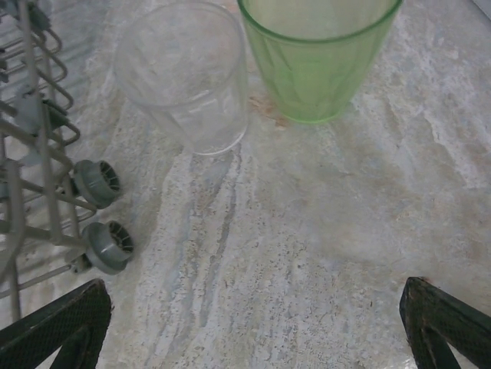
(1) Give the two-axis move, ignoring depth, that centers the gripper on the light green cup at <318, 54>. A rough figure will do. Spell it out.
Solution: right: three centimetres; up: seven centimetres
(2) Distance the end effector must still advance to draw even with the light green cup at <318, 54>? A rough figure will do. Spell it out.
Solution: eight centimetres
